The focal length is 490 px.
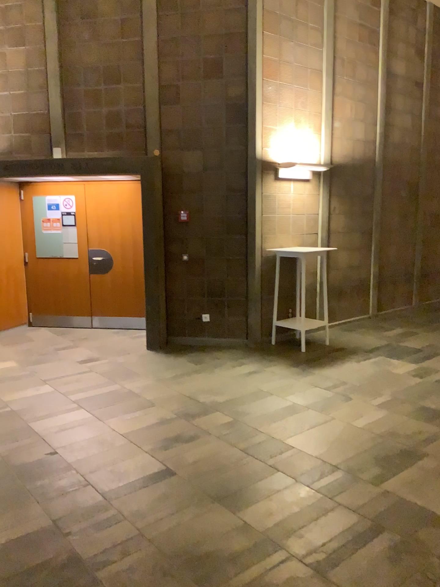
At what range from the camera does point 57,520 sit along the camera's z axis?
2492 mm

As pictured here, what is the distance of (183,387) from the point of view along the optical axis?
4.44m

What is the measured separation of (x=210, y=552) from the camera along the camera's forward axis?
225 centimetres

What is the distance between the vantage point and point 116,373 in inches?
191

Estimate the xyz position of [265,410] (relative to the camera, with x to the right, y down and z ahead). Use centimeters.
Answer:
(37, 99, 390)

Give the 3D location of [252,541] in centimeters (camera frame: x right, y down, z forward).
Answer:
(16, 121, 232)

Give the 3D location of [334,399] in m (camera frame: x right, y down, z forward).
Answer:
(0.98, 0.95, 4.13)

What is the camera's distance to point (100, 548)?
2279mm

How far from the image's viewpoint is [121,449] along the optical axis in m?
3.25

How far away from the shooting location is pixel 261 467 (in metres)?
3.01

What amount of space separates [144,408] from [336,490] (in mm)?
1762

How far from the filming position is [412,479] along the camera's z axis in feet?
9.37

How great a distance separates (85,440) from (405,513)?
6.83 ft

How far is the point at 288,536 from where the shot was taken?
2350 mm

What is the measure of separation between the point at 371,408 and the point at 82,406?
92.3 inches
